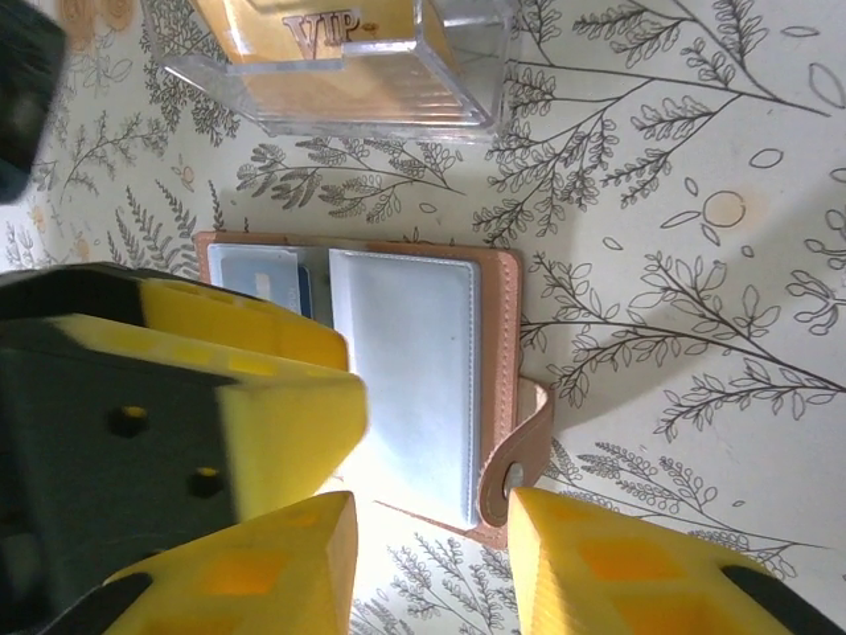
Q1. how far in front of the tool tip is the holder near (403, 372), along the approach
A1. about 86 mm

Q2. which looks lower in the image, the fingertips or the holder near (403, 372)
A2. the fingertips

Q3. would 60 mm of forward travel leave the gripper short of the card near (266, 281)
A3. yes

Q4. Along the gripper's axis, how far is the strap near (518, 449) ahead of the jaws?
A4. about 36 mm

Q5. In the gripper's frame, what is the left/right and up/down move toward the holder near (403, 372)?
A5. left by 9 mm and down by 22 mm

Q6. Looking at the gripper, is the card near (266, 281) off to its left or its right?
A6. left

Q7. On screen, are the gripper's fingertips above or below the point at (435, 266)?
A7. below

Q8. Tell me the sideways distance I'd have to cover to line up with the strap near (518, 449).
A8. right by 23 mm

